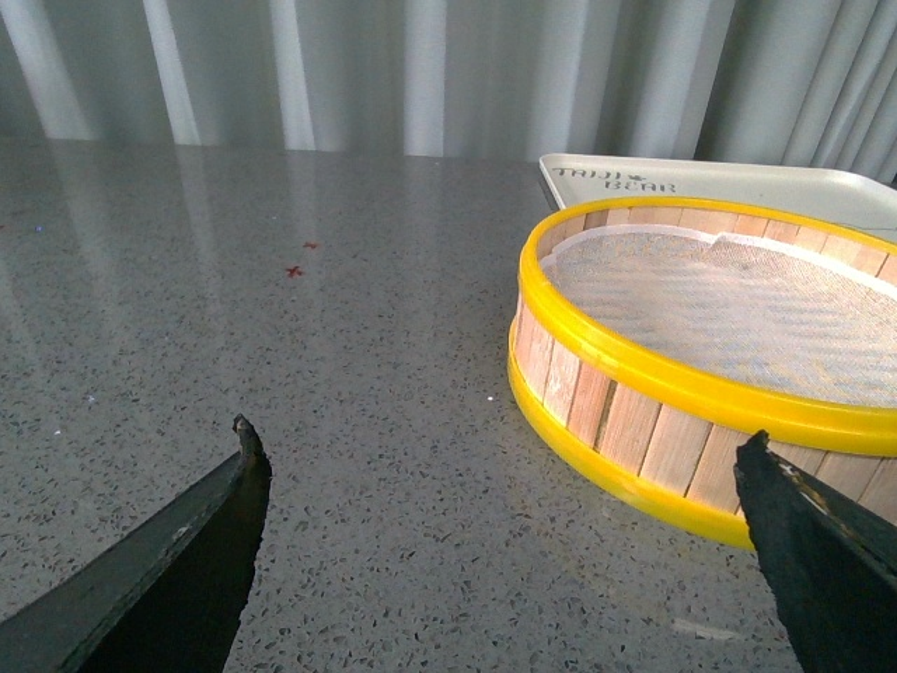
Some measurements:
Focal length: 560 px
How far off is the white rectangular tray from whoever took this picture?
62.0 cm from the camera.
